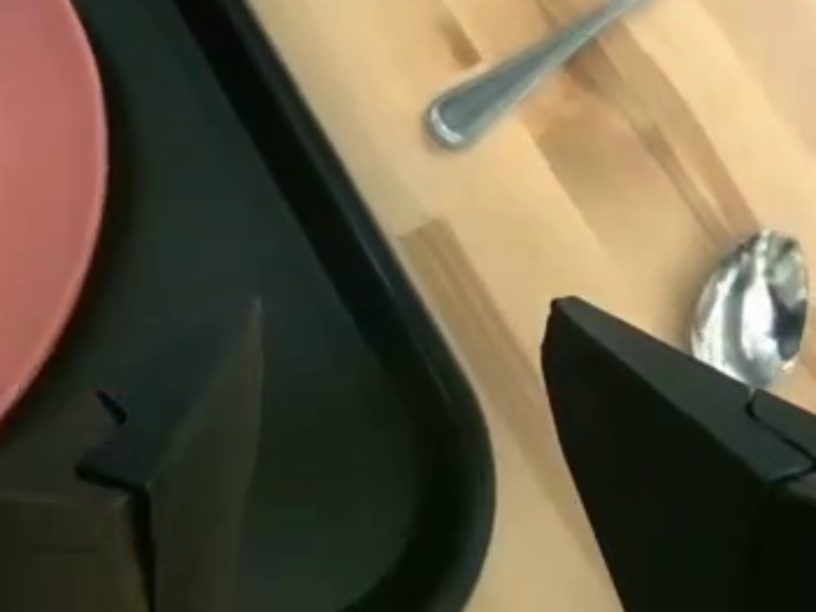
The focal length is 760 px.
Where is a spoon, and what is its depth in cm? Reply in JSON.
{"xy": [754, 296], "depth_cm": 25.6}
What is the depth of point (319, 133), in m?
0.261
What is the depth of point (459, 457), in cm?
24.3
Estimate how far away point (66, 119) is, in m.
0.262
